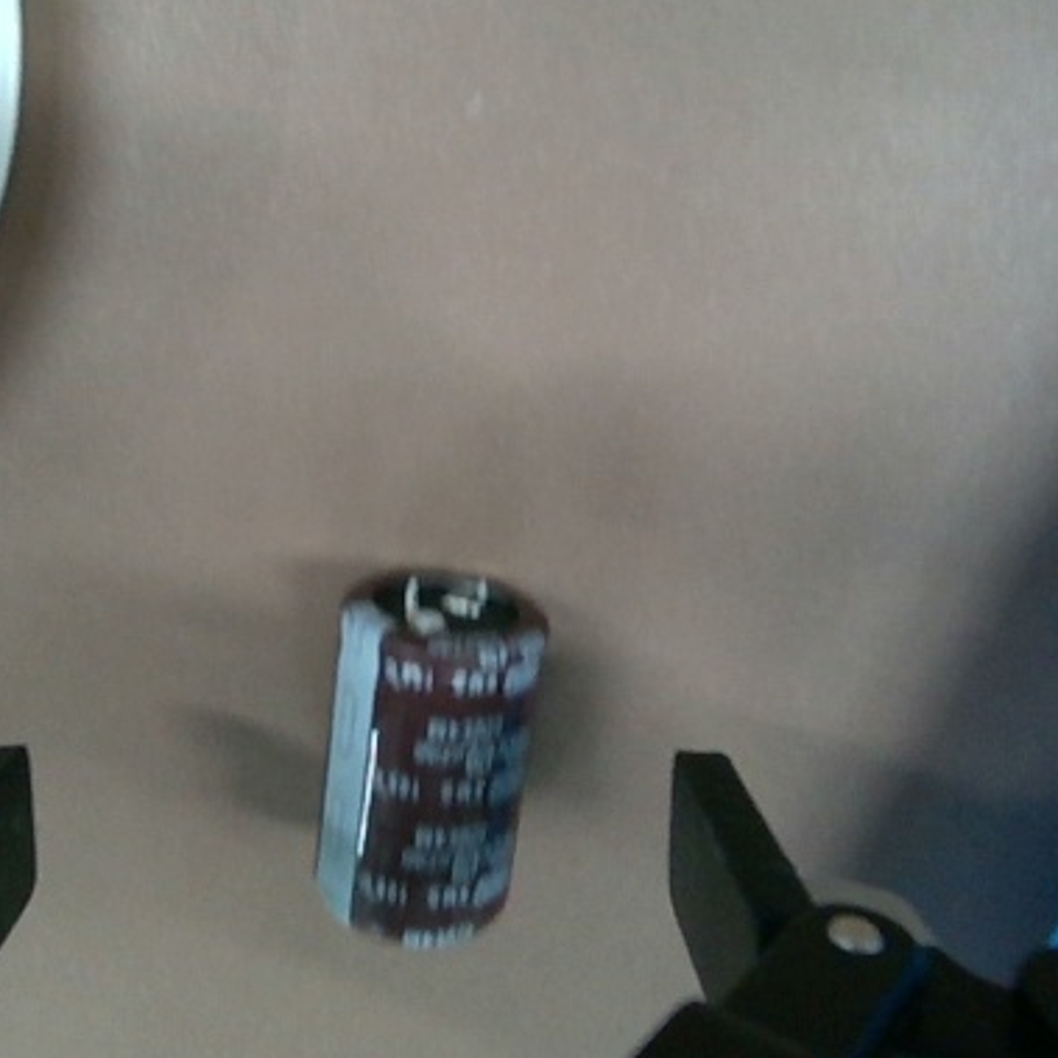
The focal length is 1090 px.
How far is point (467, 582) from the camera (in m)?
0.166
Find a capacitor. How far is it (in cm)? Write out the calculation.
Pixel: (436, 757)
Edge pixels: (409, 948), (449, 573)
Span in the image = sqrt((449 - 409)^2 + (948 - 573)^2) = 377 px
True span: about 5.3 cm
Distance = focal length * true span / span in the image = 1090 * 5.3 / 377 = 15.3 cm
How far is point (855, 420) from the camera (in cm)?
15.9
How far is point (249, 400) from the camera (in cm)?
16.6
